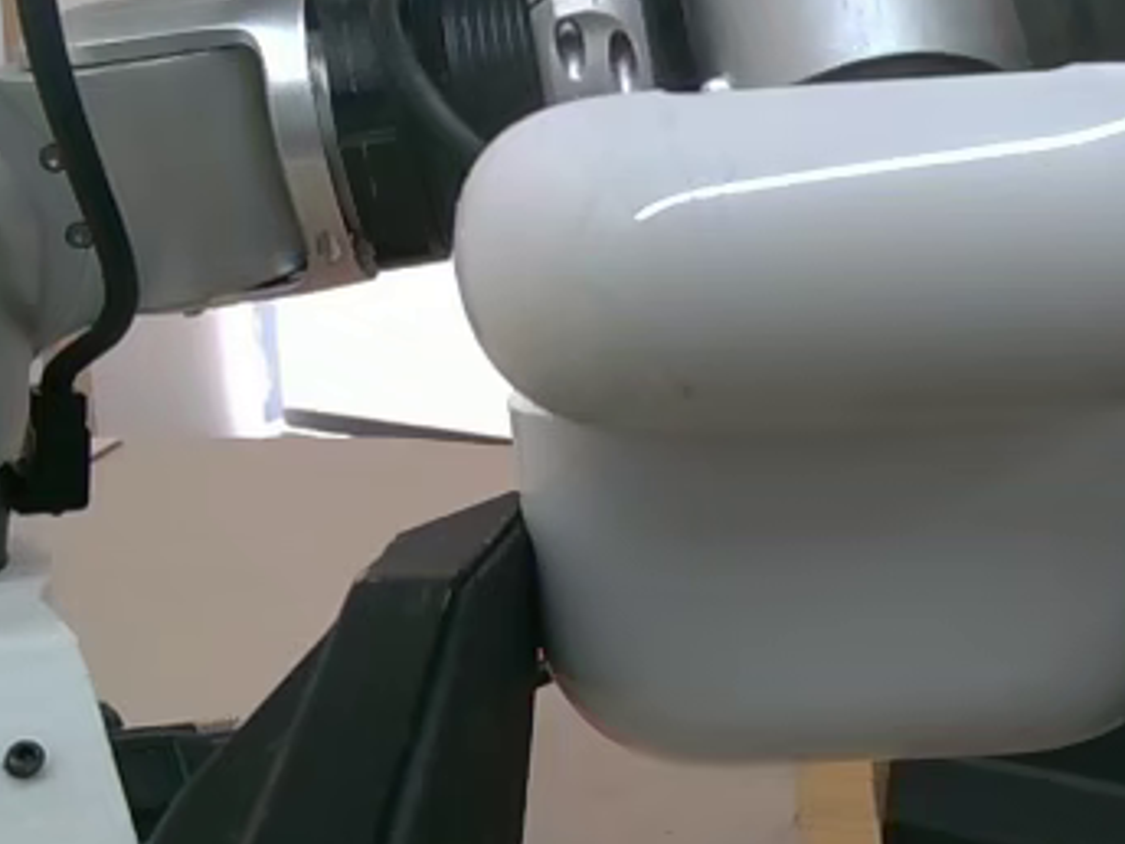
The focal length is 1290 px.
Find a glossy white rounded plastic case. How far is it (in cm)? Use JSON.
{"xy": [855, 351], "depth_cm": 7.7}
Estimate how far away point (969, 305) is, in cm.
7.6
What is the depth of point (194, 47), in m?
0.232
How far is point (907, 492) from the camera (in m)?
0.088
